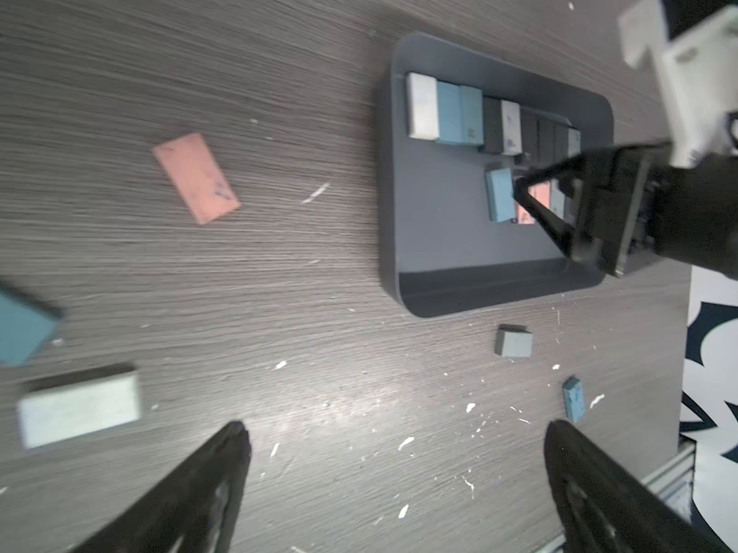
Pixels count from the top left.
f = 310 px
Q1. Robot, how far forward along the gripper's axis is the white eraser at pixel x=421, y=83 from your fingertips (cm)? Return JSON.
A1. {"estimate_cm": 21.7}

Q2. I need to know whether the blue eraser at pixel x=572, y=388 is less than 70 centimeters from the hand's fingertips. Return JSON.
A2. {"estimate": true}

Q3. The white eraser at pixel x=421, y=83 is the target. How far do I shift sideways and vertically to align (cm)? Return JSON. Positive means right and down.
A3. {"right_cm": 2.4, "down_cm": -9.8}

